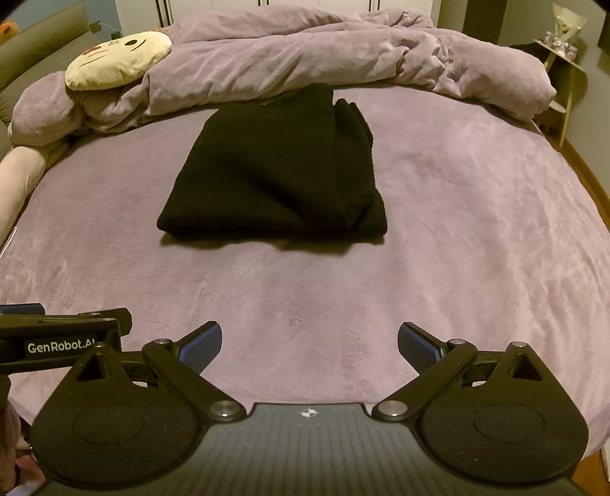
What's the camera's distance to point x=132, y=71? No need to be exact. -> Around 19 inches.
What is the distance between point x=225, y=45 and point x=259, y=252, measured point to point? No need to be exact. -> Around 24 inches.
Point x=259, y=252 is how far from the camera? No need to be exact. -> Around 13 inches.
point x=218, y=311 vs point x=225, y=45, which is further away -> Point x=225, y=45.
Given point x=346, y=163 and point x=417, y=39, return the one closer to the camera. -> Point x=346, y=163.
